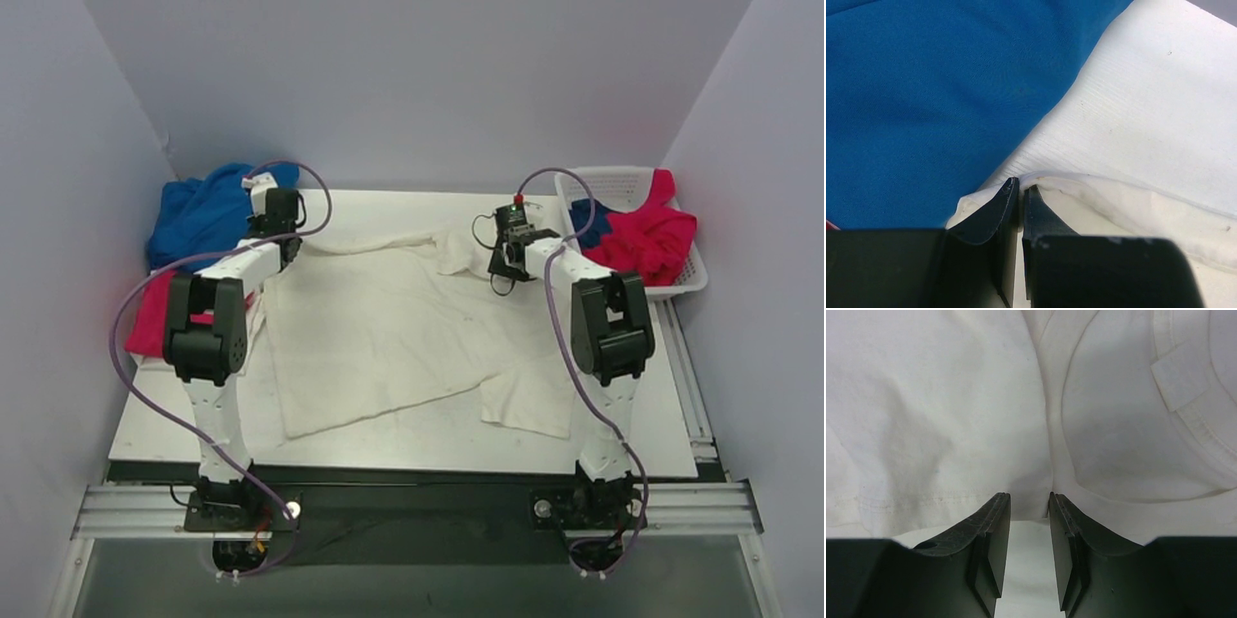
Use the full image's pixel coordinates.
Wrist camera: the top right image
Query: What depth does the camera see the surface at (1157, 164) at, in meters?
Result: Around 0.220 meters.
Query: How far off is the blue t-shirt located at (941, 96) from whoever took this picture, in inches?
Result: The blue t-shirt located at (941, 96) sits about 6.2 inches away.
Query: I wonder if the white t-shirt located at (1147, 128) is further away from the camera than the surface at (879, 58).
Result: Yes.
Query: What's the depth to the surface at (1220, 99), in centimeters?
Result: The depth is 22.7 centimeters.
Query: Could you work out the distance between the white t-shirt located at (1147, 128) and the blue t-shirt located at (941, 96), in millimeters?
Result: Just about 173 millimeters.
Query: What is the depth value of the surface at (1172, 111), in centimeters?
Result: 22.5 centimeters or so.
